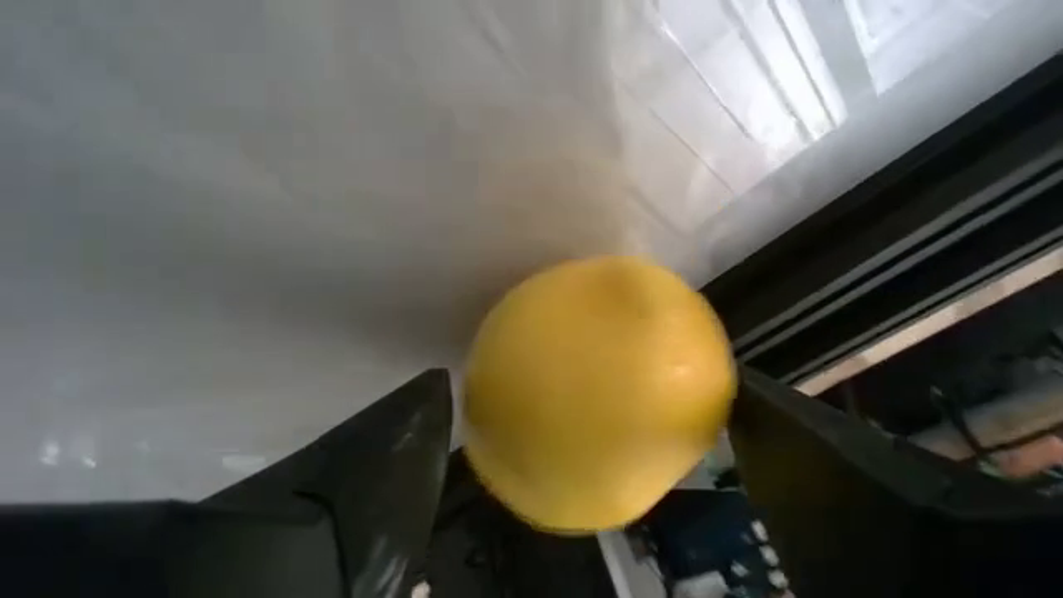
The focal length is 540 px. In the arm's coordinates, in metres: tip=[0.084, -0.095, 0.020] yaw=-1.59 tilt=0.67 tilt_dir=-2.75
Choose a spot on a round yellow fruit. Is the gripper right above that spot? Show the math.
Round yellow fruit: at (600, 391)
Where the gripper would land: (590, 395)
Offset right in the image ~ -0.001 m
Offset up in the image ~ 0.014 m
Image right, in the arm's axes = (cos(yaw), sin(yaw)) = (cos(-1.59), sin(-1.59)) = (-0.019, -1.000)
Image up, in the arm's axes = (-sin(yaw), cos(yaw)) = (1.000, -0.019)
Move = offset right * image right + offset up * image up = -0.001 * (-0.019, -1.000) + 0.014 * (1.000, -0.019) = (0.014, 0.001) m
Target = tip + move = (0.084, -0.095) + (0.014, 0.001) = (0.098, -0.094) m
Length of the move = sqrt(0.014**2 + 0.001**2) = 0.014 m
Lined up (within 0.02 m)? 0.014 < 0.02, so yes
